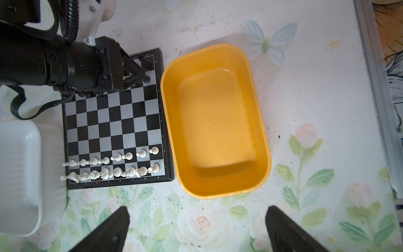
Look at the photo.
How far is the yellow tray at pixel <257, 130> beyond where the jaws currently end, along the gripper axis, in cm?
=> Approx. 16.5cm.
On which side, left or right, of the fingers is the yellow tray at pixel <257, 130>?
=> Right, no doubt.
